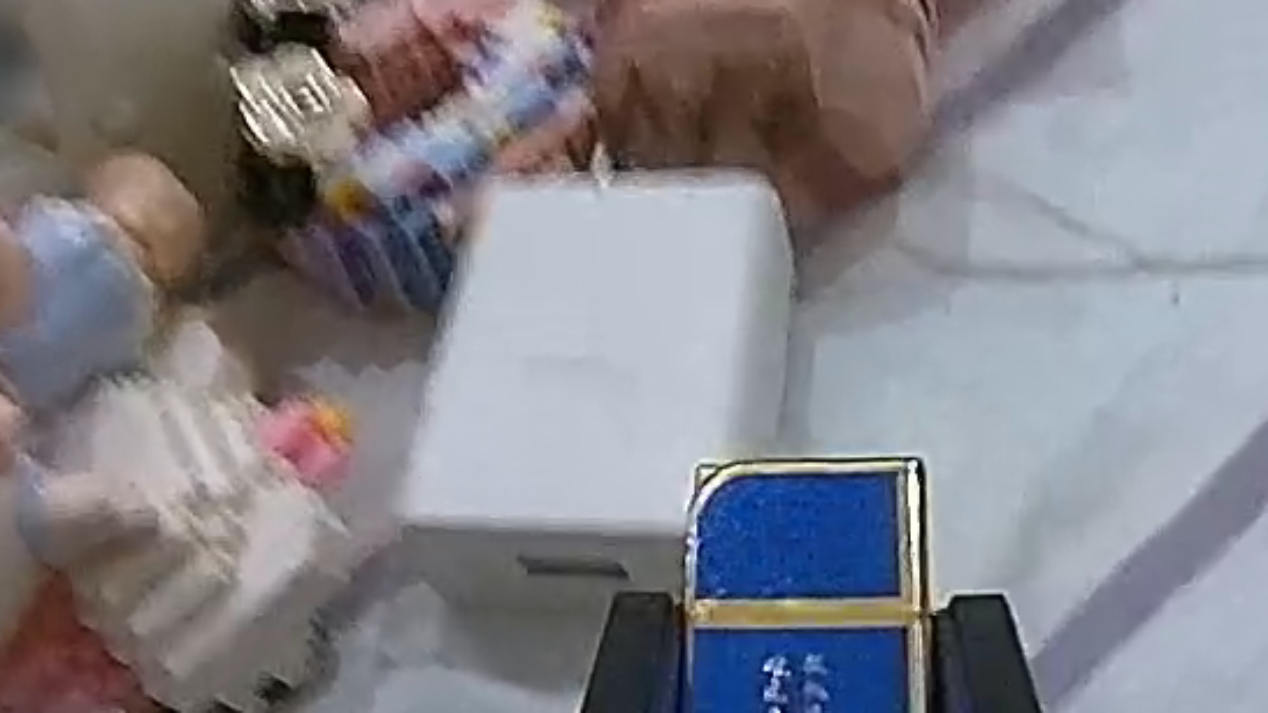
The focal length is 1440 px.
Query: How much is the width of the white charger block located at (611,342), in cm?
Result: 4.0 cm
Query: How far away does the white charger block located at (611,342) sit from the point where this was shot, in cm?
Result: 16.1 cm
